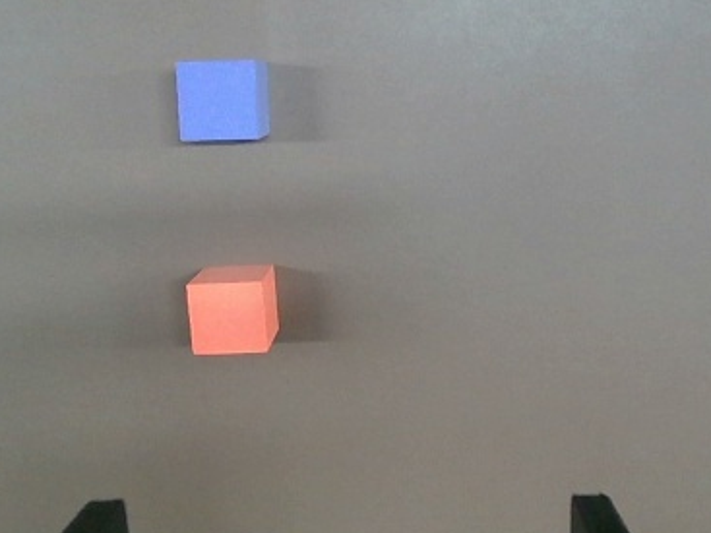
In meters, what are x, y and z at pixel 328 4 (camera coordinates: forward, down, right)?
(0.604, -0.213, -0.022)

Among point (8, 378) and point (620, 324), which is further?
point (8, 378)

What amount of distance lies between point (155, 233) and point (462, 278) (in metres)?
0.269

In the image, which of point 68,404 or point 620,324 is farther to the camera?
point 68,404

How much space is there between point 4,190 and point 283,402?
305 mm

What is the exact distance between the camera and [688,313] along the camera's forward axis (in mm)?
650

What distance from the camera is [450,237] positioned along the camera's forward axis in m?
0.646

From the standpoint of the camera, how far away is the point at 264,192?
0.647 meters

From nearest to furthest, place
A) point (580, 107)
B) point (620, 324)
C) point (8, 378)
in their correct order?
1. point (580, 107)
2. point (620, 324)
3. point (8, 378)

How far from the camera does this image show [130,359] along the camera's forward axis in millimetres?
694

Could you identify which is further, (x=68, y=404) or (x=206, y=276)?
(x=68, y=404)

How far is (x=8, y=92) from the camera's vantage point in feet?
2.095

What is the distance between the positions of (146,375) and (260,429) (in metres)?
0.115

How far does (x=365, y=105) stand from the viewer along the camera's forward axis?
2.043ft

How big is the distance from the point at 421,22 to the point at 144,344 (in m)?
0.373

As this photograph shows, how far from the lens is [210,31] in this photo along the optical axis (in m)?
0.615

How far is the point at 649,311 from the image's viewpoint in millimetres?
652

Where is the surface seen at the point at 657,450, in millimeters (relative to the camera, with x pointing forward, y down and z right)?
(685, 171, 281)

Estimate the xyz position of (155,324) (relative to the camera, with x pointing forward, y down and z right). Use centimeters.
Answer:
(68.4, 5.1, -17.7)

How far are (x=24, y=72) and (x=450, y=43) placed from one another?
0.356m

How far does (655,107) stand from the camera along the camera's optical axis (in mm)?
607

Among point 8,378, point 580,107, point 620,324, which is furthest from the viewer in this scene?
point 8,378

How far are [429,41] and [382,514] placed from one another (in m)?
0.435
